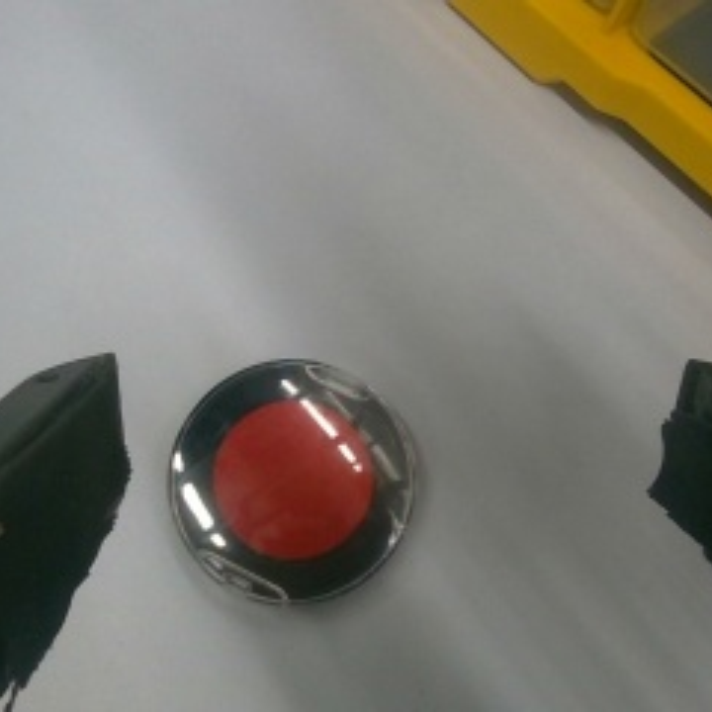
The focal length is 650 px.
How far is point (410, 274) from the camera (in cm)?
19.5
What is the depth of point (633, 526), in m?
0.169
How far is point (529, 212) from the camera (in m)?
0.206
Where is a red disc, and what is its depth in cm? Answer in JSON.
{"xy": [292, 479], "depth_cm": 16.2}
